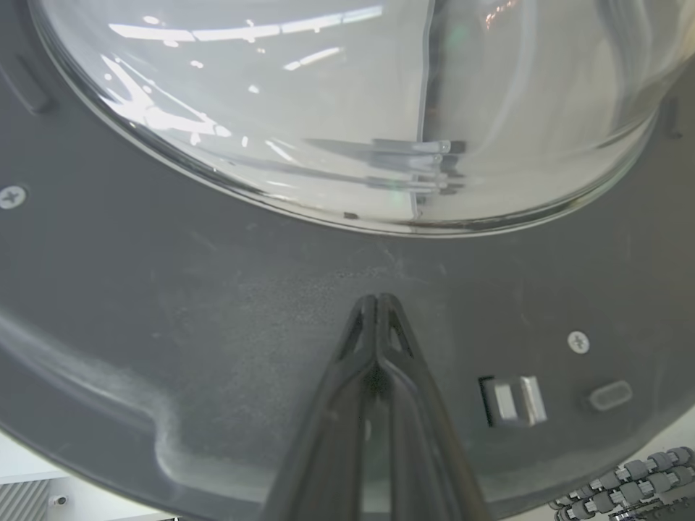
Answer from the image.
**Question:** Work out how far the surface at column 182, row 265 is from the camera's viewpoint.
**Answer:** About 12.5 centimetres.

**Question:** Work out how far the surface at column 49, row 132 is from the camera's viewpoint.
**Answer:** About 13.9 centimetres.

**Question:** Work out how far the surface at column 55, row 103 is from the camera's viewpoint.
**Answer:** About 14.4 centimetres.

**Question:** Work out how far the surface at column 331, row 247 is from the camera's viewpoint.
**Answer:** About 13.6 centimetres.

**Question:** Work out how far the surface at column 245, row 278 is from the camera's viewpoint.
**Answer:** About 12.6 centimetres.

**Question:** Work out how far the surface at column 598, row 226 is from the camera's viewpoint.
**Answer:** About 14.9 centimetres.

